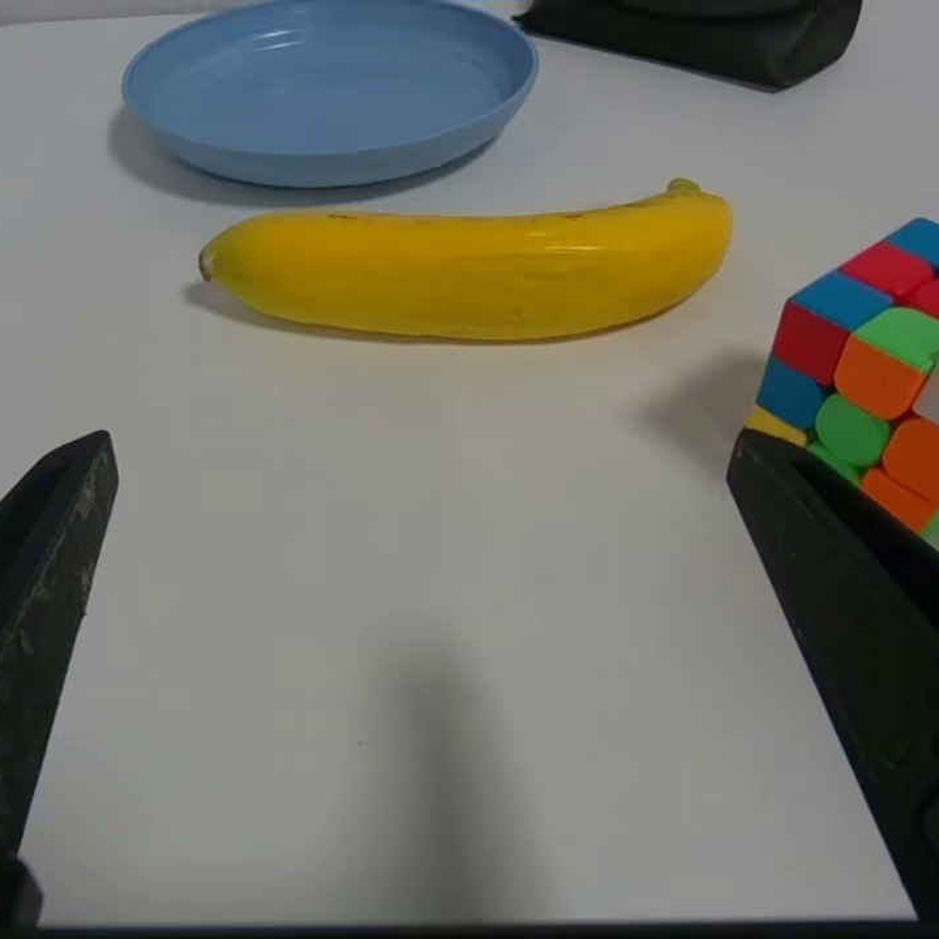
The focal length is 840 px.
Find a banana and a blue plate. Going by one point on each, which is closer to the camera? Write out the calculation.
Banana: pixel (569, 271), depth ~ 26.9 cm
Blue plate: pixel (301, 93), depth ~ 44.1 cm
Depths: 26.9 < 44.1
Answer: banana
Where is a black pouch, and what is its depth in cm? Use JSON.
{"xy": [749, 41], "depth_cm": 42.2}
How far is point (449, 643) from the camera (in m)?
0.21
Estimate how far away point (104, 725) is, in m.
0.20
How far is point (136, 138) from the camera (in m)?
0.42
